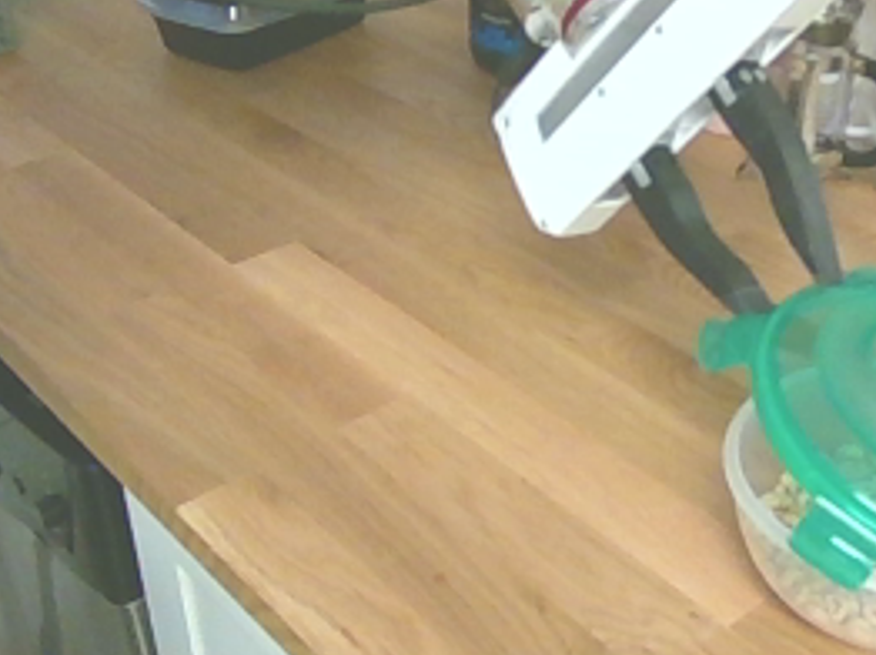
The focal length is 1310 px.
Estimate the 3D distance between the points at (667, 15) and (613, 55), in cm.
3.9
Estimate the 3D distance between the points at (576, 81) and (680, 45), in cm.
6.8
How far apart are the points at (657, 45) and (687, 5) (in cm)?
2.4
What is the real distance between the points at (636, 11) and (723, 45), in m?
0.053
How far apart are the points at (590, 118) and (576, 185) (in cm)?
3.4
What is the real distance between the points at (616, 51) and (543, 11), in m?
0.039
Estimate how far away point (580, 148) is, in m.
0.626
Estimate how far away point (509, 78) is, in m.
0.670
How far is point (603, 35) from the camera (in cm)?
61.0
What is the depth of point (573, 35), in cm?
60.5
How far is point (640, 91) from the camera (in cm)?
59.6
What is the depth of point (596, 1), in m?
0.591
